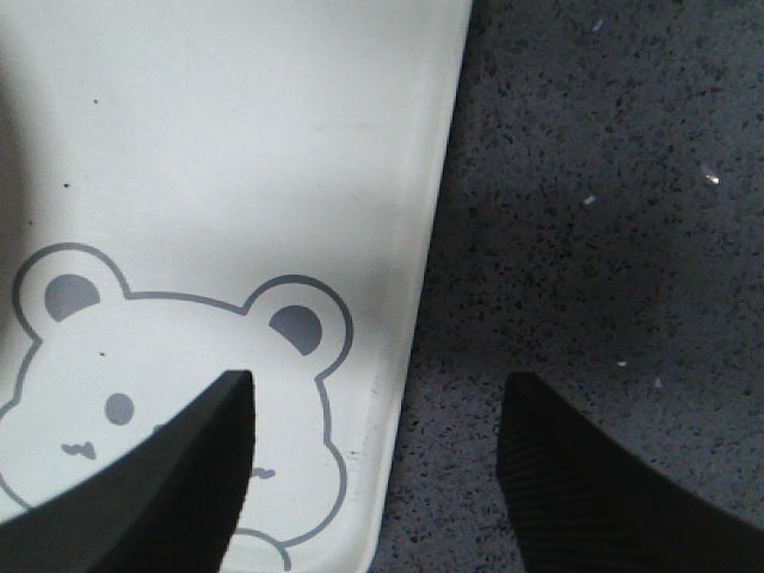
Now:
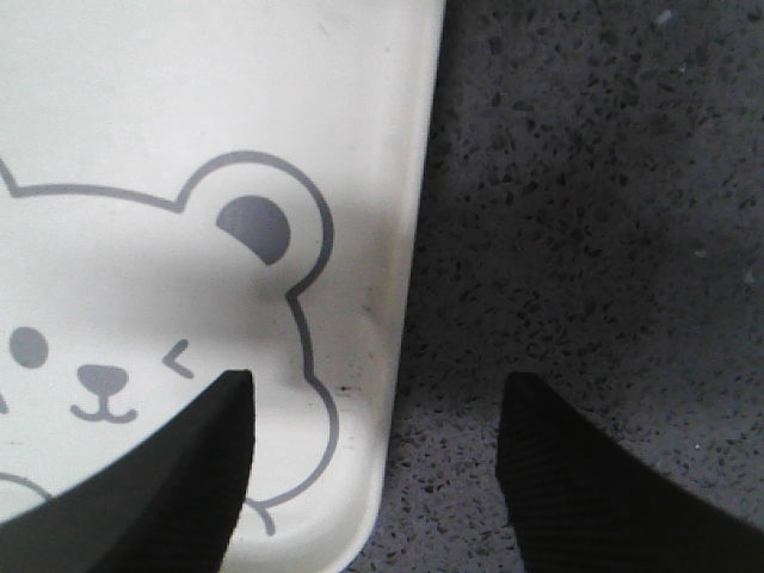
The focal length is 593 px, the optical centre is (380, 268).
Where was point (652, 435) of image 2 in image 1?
hidden
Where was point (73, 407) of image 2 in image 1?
hidden
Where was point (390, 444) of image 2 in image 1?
[386, 500]
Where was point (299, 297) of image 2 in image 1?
[324, 381]
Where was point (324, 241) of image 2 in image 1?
[346, 340]
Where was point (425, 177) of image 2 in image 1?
[421, 298]
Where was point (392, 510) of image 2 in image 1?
[384, 555]
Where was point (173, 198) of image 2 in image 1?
[241, 305]
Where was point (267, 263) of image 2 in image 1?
[303, 354]
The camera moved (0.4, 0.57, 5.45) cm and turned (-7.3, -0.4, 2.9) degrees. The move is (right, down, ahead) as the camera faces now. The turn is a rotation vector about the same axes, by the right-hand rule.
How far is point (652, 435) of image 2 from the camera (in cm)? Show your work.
Same point in image 1: hidden, so can't triangulate
Estimated depth ≈ 15.8 cm
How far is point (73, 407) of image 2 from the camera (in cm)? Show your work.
Same point in image 1: hidden, so can't triangulate
Estimated depth ≈ 15.2 cm
